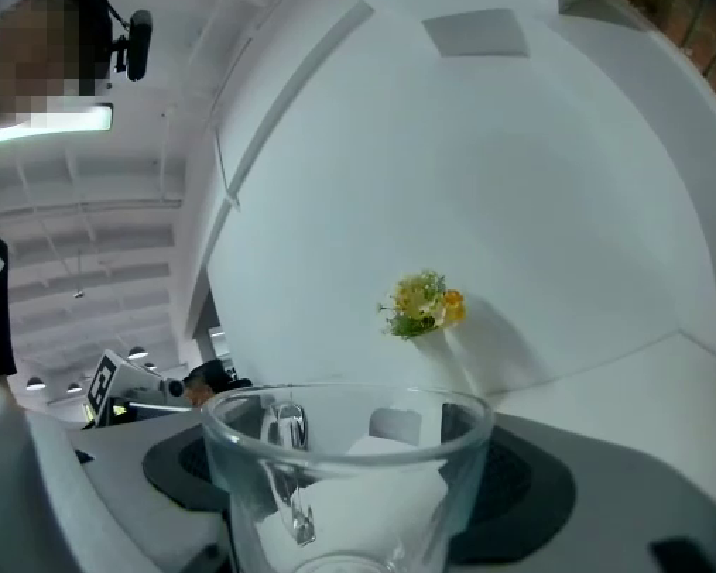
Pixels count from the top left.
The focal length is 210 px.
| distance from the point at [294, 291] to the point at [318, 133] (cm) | 66.0 |
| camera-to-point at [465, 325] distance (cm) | 49.2 |
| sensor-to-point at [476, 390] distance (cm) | 48.0 |
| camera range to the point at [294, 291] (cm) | 91.3 |
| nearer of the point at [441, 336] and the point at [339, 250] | point at [441, 336] |
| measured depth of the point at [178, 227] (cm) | 248.2 |
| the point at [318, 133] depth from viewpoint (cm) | 72.3 |
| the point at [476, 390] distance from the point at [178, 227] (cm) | 370.3 |
